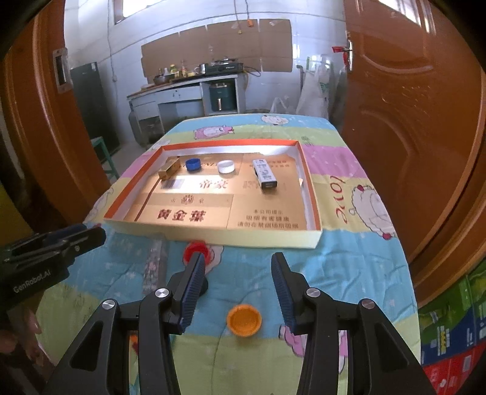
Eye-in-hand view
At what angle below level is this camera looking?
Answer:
approx. 41°
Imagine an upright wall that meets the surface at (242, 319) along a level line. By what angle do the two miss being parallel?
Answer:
approx. 81°
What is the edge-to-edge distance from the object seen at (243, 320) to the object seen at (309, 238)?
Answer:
approx. 70 mm
